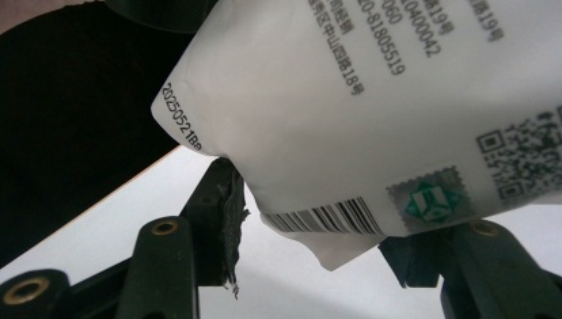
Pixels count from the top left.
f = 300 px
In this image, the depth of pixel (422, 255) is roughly 0.07m.
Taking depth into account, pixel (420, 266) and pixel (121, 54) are 1.16m apart.
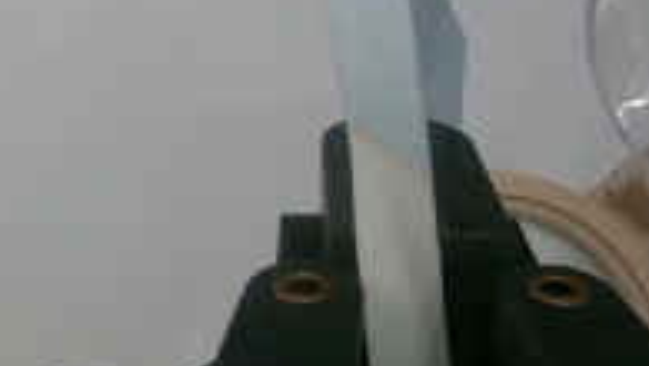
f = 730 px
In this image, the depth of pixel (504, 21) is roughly 0.29m.
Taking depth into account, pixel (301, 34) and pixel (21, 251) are 0.13m apart.
